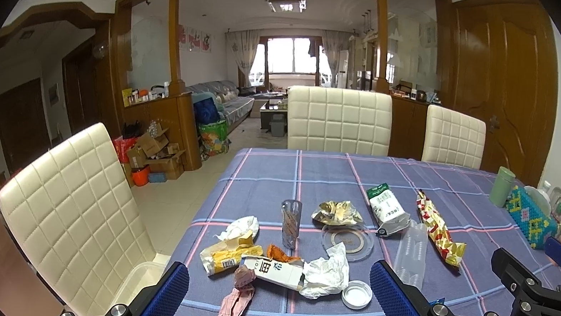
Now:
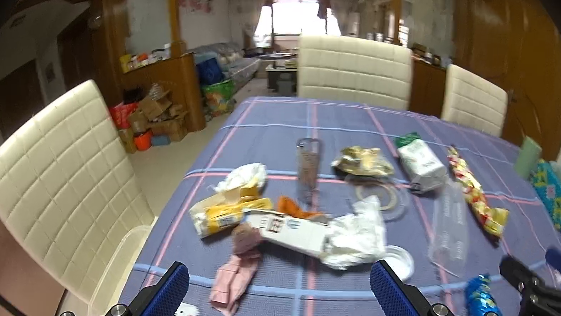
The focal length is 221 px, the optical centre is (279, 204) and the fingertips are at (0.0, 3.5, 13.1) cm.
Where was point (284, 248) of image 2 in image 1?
[271, 284]
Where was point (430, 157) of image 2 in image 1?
[395, 205]
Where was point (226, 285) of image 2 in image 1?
[229, 309]
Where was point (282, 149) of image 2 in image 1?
[272, 202]
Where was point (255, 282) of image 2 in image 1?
[250, 308]
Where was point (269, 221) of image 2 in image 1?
[260, 264]
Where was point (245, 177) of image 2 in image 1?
[242, 229]
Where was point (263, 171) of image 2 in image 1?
[256, 222]
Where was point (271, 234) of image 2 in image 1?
[262, 273]
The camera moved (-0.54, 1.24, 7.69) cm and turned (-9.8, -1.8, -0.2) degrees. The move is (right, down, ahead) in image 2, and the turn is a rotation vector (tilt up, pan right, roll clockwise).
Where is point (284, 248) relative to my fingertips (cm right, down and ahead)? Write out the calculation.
Match in image 1: (271, 284)
Lens distortion: small
Corrected for the turn = (271, 284) rotated by (9.8, 1.8, 0.2) degrees = (278, 243)
Shift in x = 278 − 284 = -6 px, too small to triangulate
Estimated depth ≈ 21.9 cm
Right of the camera = (x − centre x) × depth ÷ focal length = (284 − 279) × 21.9 ÷ 221 = 0.5 cm
Down from the camera = (y − centre y) × depth ÷ focal length = (248 − 204) × 21.9 ÷ 221 = 4.4 cm
From the fingertips = (right, down, depth) − fingertips = (0.5, 4.4, 21.9) − (0.0, 3.5, 13.1) = (0.5, 0.9, 8.8) cm
Between the fingers? no
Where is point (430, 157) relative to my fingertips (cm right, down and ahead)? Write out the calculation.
Match in image 1: (395, 205)
Lens distortion: too large to triangulate
Estimated depth ≈ 25.4 cm
Right of the camera ≈ 21.6 cm
Down from the camera ≈ -6.7 cm
From the fingertips = (right, down, depth) − fingertips = (21.6, -6.7, 25.4) − (0.0, 3.5, 13.1) = (21.6, -10.2, 12.3) cm
Between the fingers? no
